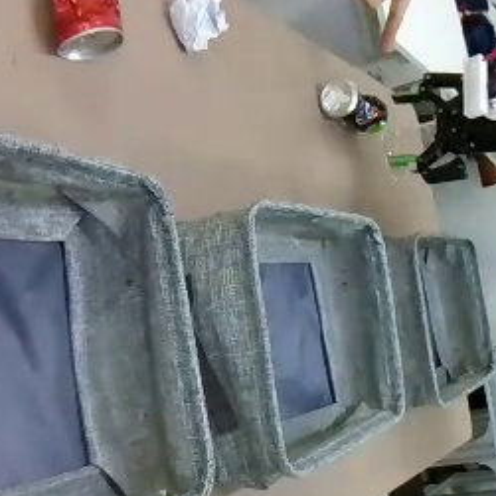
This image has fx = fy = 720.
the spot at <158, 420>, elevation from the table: 4.2 cm
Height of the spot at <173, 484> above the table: 4.9 cm
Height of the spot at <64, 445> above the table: 0.0 cm
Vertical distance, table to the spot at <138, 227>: 5.1 cm
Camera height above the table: 37.3 cm
